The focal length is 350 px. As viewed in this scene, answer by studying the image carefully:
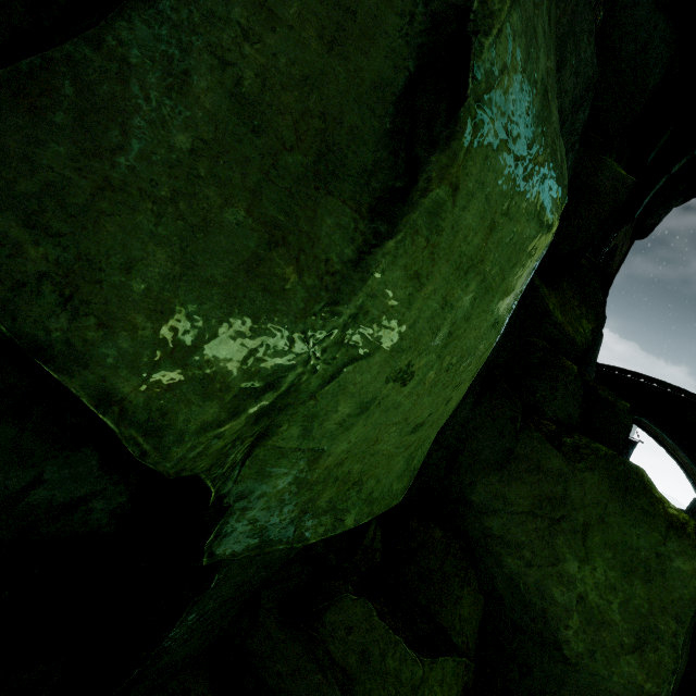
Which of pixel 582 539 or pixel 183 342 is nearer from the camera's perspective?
pixel 183 342

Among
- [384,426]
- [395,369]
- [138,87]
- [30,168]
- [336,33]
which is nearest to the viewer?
[30,168]

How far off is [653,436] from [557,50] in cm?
2541

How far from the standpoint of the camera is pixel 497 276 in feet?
6.44

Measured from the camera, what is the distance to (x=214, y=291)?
1.14 metres

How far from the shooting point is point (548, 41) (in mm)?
1881

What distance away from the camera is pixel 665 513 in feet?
15.3

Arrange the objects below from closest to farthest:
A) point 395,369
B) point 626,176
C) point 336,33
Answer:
1. point 336,33
2. point 395,369
3. point 626,176

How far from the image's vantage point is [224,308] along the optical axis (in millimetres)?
1156

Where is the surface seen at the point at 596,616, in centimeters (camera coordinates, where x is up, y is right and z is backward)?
(-313, 290, -406)

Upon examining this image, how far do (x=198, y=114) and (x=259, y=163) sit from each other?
0.22 meters

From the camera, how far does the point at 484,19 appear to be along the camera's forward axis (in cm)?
138

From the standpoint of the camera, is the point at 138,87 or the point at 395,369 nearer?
the point at 138,87

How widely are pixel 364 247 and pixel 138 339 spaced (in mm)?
853

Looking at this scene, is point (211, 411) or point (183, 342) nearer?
point (183, 342)

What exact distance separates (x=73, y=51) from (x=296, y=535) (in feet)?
7.86

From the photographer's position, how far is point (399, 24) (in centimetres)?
138

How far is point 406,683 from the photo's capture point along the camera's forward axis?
3166mm

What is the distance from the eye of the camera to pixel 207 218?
3.61 feet

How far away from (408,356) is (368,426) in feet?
1.60

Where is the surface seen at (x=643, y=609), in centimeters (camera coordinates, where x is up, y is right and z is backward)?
(-311, 351, -414)

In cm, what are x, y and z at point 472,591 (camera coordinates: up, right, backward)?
(-294, 150, -420)

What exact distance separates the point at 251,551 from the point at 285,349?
1.49m
